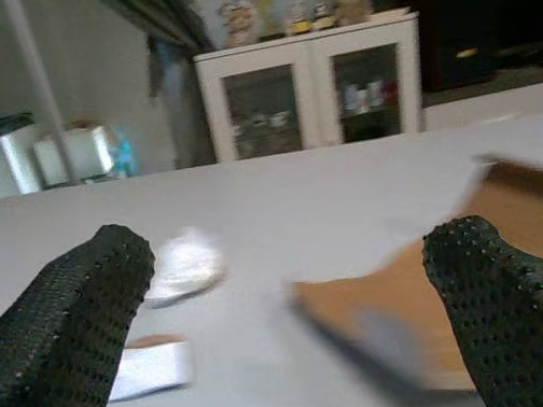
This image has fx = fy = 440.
From the viewpoint of this photo, point <196, 240> is 35.7 cm away.
From the viewpoint of this photo, point <115, 247> is 8.3 cm away.
From the viewpoint of this photo, point <518, 349> is 7.2 cm away.
From the viewpoint of this photo, point <181, 384> is 25.0 cm away.
From the viewpoint of this photo, point <362, 395> is 21.8 cm away.
From the viewpoint of this photo, point <311, 53> is 122.9 cm away.
